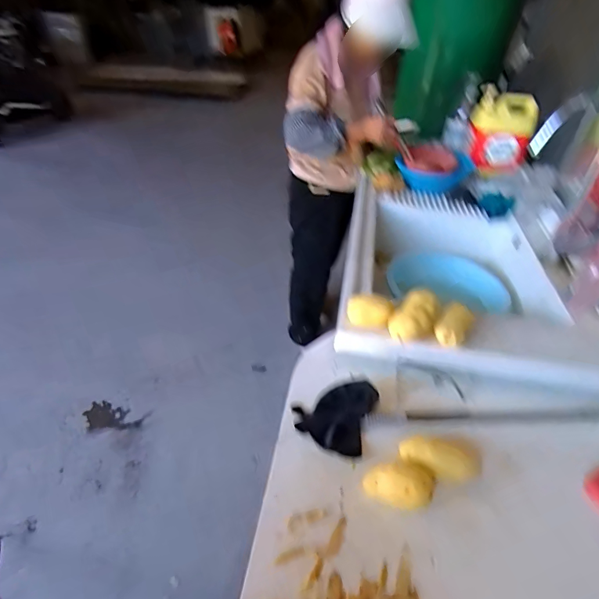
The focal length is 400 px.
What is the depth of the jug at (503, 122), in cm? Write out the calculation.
Edges: (490, 82), (490, 174)
True size ~ 32.4 cm
Apparent size = 174 - 82 = 92 px
Distance = focal length * true size / apparent size = 400 * 32.4 / 92 = 140.9 cm
